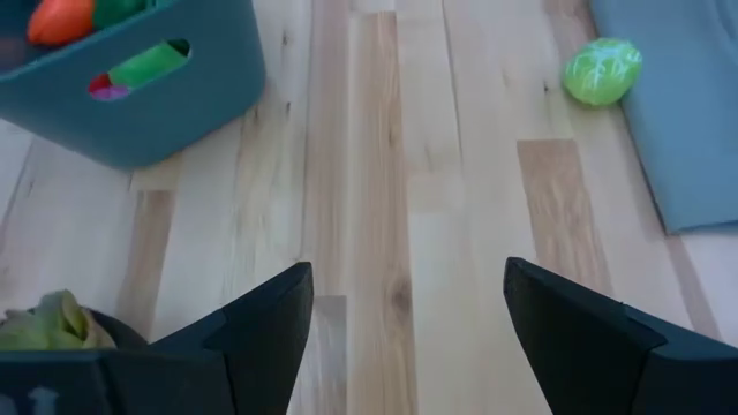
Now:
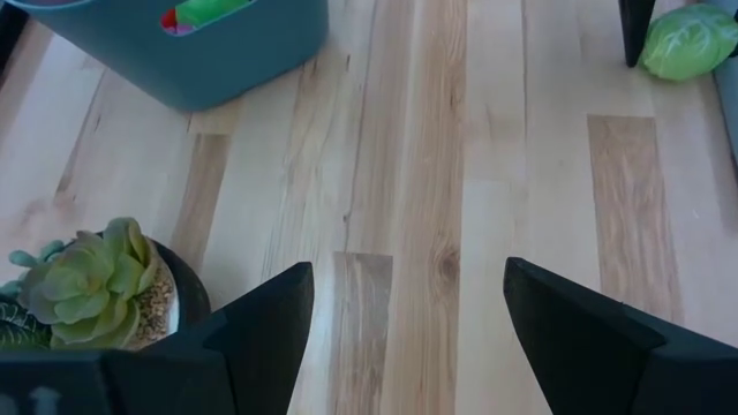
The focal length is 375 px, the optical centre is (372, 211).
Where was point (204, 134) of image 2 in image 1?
[146, 191]
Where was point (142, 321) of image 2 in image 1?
hidden
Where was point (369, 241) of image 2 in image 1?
[321, 283]
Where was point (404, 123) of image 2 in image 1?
[346, 163]
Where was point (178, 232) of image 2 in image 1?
[123, 297]
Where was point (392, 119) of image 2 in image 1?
[335, 160]
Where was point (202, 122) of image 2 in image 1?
[144, 179]
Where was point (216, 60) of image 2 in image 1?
[152, 119]
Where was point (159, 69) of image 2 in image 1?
[92, 133]
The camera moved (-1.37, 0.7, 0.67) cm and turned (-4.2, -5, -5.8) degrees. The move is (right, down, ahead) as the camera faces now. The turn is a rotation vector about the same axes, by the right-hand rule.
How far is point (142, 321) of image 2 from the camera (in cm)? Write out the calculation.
In image 1: hidden, so can't triangulate
Estimated depth ≈ 18.2 cm
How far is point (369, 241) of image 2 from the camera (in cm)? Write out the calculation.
In image 1: (321, 283)
Lens distortion: small
Without the rotation = (321, 283) rotated by (4.2, 5, 5.8) degrees = (349, 251)
Parallax in x = 349 - 369 = -20 px
Pixels from centre = 349 - 372 = -23 px
Depth = (focal length × move right - pixels from centre × move ahead) / parallax = (375 × (-1.37) - (-23) × 0.67) / (-20) = (-513.75 - (-15.41)) / (-20) = -498.34 / (-20) = 24.9 cm
